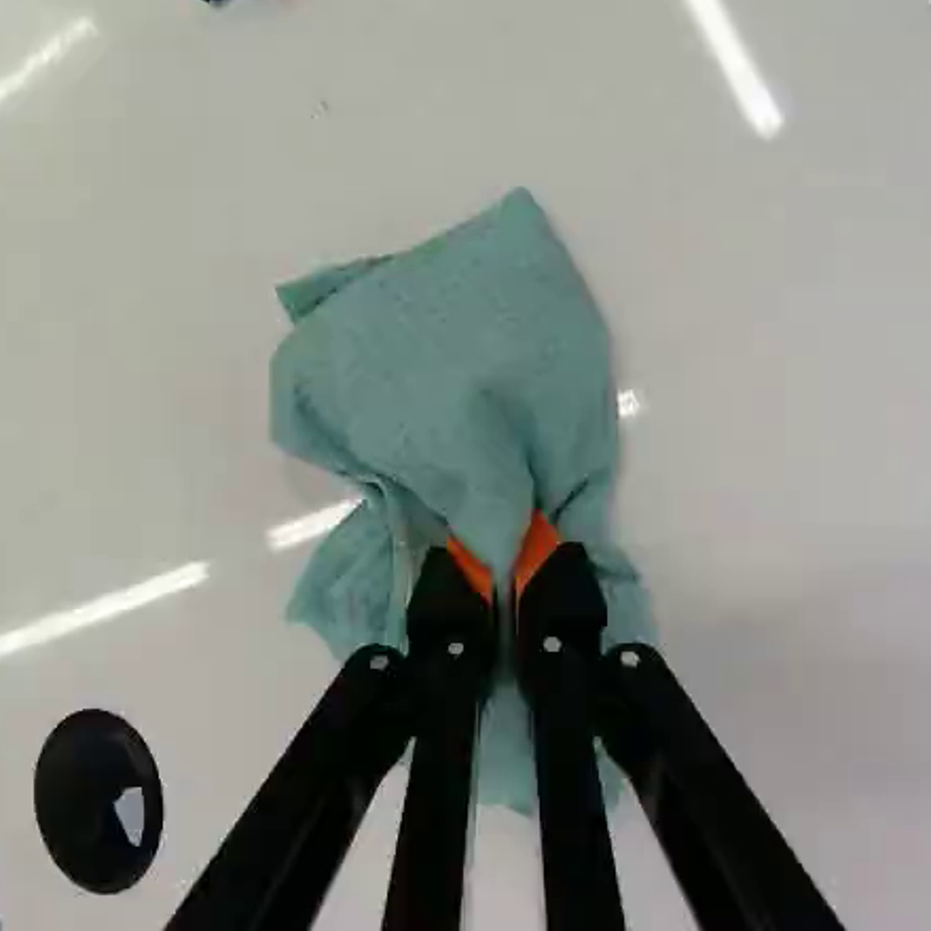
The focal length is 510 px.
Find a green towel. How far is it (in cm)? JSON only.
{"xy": [441, 375], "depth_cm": 20.9}
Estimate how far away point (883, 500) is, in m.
0.18
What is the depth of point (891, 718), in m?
0.17
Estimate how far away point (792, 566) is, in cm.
18.9
